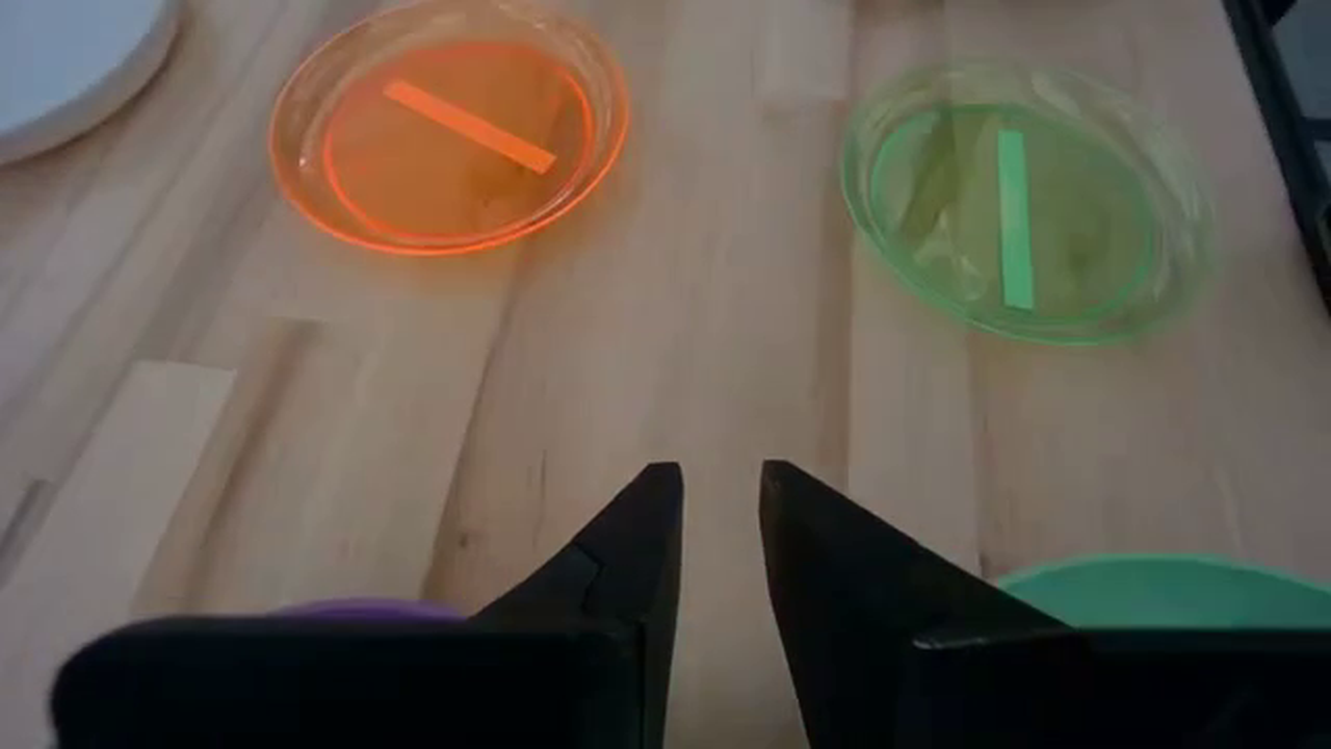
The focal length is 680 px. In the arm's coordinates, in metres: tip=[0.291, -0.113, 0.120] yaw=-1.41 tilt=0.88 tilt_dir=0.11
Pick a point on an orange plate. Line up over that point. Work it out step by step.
Orange plate: pixel (450, 117)
Going straight down, the gripper lands at: (683, 641)
Error right in the picture: about -0.109 m
Error up in the picture: about 0.233 m
Picture right, in the arm's axes = (cos(yaw), sin(yaw)) = (cos(-1.41), sin(-1.41)) = (0.160, -0.987)
Picture up, in the arm's axes = (-sin(yaw), cos(yaw)) = (0.987, 0.160)
Move = error right * picture right + error up * picture up = -0.109 * (0.160, -0.987) + 0.233 * (0.987, 0.160) = (0.213, 0.145) m
Target = tip + move = (0.291, -0.113) + (0.213, 0.145) = (0.504, 0.032) m
Length of the move = sqrt(0.213^2 + 0.145^2) = 0.258 m
Lined up before moving (within 0.02 m)? 0.258 >= 0.02, so no
